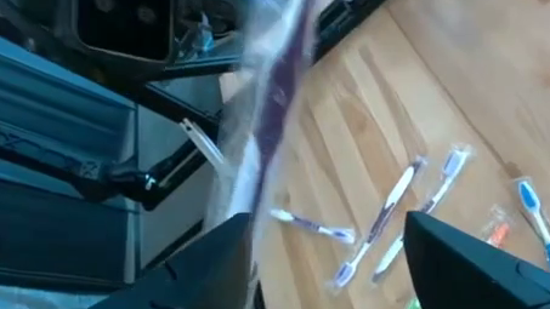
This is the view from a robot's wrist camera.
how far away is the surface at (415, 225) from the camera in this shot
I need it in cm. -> 9.8 cm
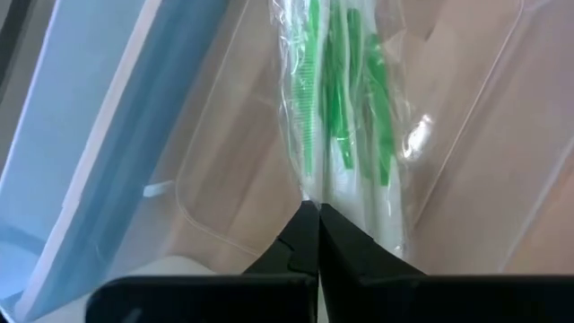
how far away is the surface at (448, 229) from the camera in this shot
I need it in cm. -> 14.1 cm
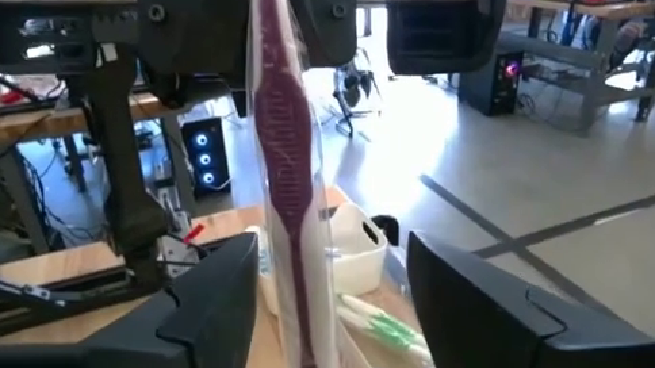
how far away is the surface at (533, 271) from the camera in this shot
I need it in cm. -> 194.0 cm
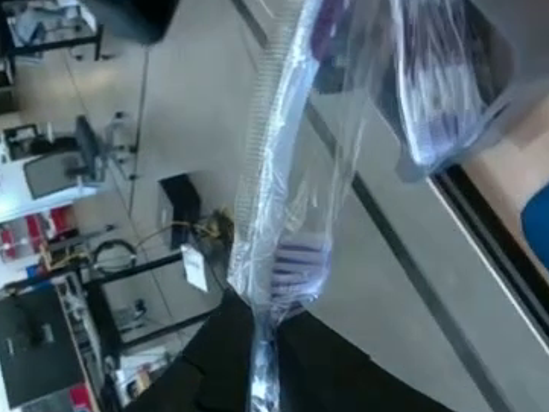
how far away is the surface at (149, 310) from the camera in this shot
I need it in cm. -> 499.6 cm
